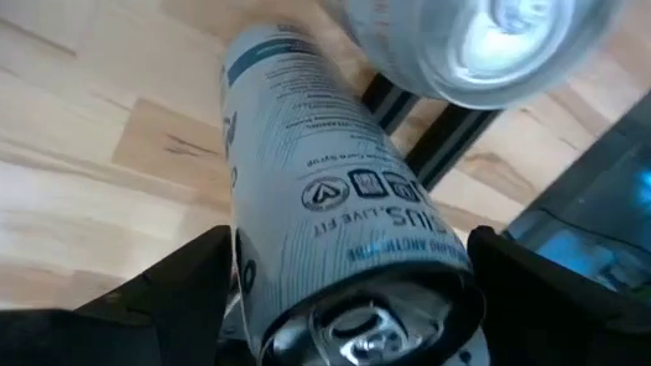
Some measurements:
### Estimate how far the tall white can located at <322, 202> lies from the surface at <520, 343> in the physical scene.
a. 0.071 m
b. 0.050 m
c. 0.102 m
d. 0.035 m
b

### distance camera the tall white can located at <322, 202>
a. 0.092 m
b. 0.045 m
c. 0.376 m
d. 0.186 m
a

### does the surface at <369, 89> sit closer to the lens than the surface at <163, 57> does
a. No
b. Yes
a

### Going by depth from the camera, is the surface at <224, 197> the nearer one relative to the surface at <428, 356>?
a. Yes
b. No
b

